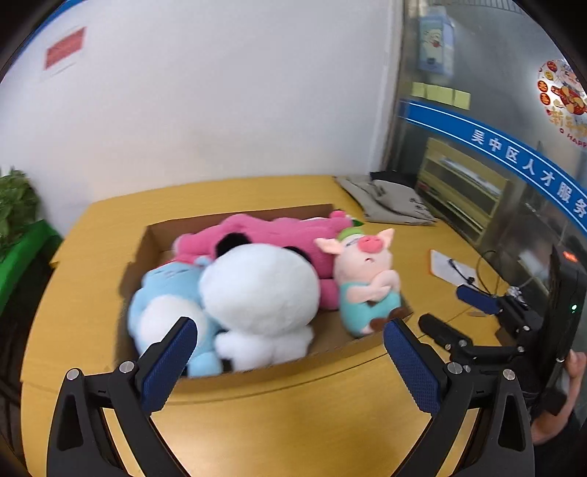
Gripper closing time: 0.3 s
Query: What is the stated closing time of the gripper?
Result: 0.3 s
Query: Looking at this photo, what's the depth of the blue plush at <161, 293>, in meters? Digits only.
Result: 0.276
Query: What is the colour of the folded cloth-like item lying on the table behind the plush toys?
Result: The folded item is grey.
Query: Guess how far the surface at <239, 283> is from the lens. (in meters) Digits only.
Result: 0.256
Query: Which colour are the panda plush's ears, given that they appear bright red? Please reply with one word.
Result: Black
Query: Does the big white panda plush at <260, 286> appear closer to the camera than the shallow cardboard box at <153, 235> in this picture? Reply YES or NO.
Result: YES
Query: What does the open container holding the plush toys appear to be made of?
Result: The container appears to be made of cardboard.
